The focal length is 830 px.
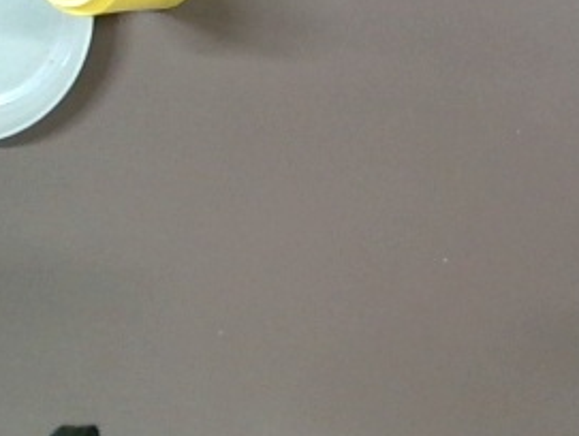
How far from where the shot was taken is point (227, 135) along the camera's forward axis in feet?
1.932

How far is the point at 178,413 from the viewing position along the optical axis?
0.651 meters

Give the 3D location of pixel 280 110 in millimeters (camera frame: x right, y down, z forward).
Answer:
(-5, -75, 578)

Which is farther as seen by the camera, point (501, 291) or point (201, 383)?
point (201, 383)

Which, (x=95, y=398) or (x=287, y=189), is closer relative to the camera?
(x=287, y=189)

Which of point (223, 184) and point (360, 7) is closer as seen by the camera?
point (360, 7)

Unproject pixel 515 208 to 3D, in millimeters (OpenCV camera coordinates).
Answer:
(160, -7, 569)

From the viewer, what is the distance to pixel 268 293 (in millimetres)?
615

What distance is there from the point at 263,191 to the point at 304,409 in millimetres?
169

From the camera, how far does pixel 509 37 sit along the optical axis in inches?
21.25

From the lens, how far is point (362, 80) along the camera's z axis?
0.563 metres

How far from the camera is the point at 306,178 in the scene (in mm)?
587

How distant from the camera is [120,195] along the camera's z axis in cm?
61.3

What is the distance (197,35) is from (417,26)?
15.1 centimetres

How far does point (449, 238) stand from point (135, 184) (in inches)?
8.93

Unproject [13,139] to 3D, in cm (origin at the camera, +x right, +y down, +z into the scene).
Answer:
(-19.3, -5.7, 61.6)

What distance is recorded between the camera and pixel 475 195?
22.50 inches

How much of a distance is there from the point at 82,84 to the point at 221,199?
12.5 cm

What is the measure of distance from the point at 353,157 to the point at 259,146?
2.61 inches

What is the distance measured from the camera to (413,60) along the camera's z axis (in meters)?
0.554

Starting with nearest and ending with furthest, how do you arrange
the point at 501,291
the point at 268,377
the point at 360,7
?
1. the point at 360,7
2. the point at 501,291
3. the point at 268,377

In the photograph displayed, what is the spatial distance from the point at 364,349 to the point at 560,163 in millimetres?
197

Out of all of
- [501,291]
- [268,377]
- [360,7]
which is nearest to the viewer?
[360,7]
